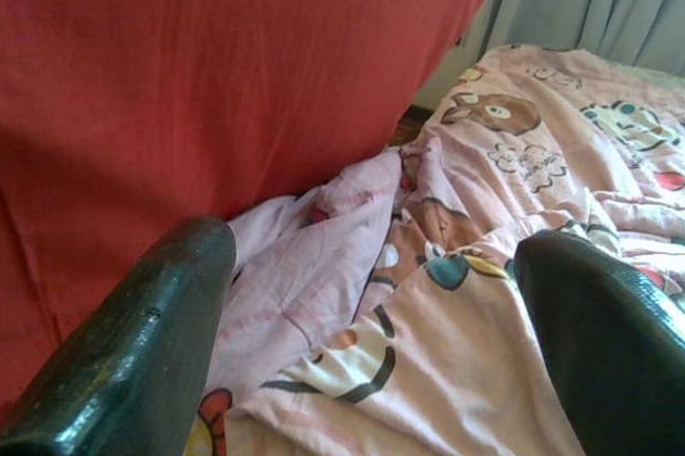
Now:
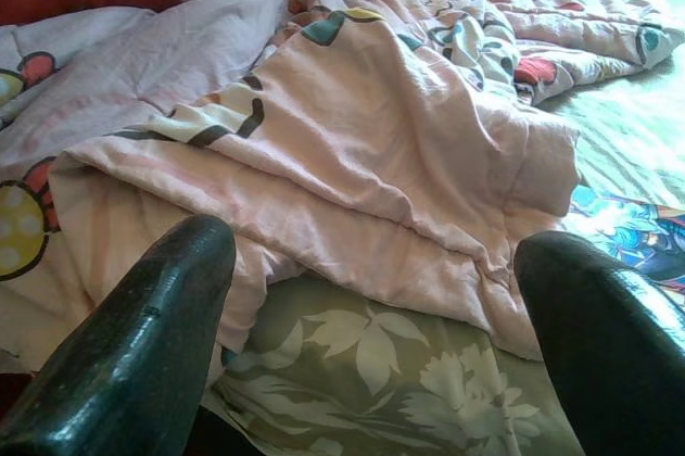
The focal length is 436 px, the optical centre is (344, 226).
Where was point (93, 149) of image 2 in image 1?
[264, 406]
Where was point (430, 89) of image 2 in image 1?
hidden
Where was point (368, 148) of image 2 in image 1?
[487, 405]
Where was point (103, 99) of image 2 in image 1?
[257, 317]
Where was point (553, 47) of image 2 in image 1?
[658, 243]
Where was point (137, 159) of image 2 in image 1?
[296, 416]
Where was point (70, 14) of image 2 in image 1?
[232, 225]
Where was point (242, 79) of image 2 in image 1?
[375, 314]
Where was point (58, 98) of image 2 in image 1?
[225, 321]
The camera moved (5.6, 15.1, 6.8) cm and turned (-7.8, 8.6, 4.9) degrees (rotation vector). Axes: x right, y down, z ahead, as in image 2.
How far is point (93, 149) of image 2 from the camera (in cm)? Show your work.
Same point in image 1: (264, 406)
Lens distortion: small
Without the rotation = (264, 406) rotated by (7.8, -8.6, -4.9) degrees = (213, 354)
Shift in y = 354 − 149 = 205 px
Pixels from centre = 354 − 226 = 128 px
Depth = (focal length × move down − pixels from centre × move ahead) ÷ shift = (436 × 15.1 − 128 × 6.8) ÷ 205 = (6583.6 − 870.4) ÷ 205 = 5713.2 ÷ 205 = 27.9 cm
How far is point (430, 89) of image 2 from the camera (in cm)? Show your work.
Same point in image 1: hidden, so can't triangulate
Depth by eye ≈ 33.4 cm
